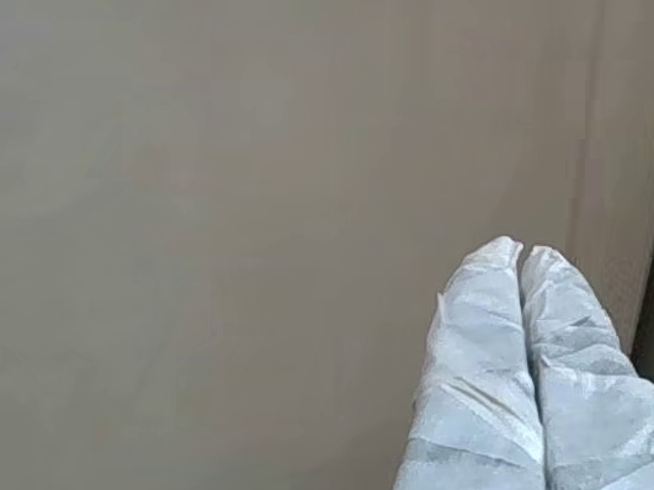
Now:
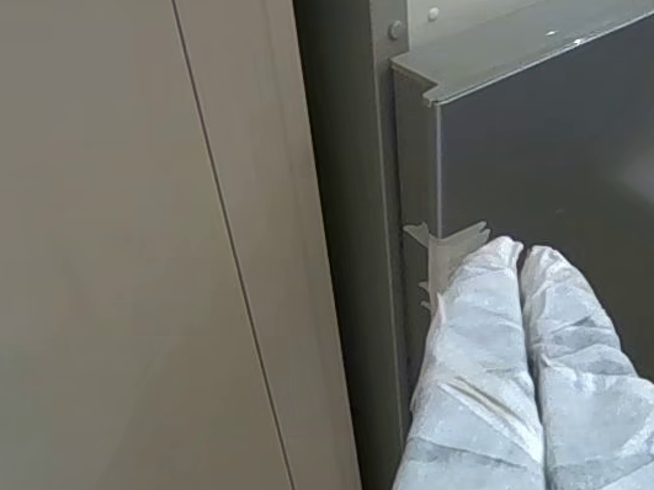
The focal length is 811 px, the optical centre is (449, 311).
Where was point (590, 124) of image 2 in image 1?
out of view
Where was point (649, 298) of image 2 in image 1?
out of view
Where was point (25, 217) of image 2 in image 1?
[417, 150]
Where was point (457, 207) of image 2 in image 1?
out of view
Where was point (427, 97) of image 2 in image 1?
out of view
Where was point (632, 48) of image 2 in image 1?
out of view
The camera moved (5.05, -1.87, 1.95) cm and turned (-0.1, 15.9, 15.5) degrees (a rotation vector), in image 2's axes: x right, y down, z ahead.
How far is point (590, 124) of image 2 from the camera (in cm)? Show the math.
In image 1: out of view, so can't triangulate
Estimated depth ~ 53.7 cm
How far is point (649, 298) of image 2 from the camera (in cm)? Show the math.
In image 1: out of view, so can't triangulate
Estimated depth ~ 77.0 cm
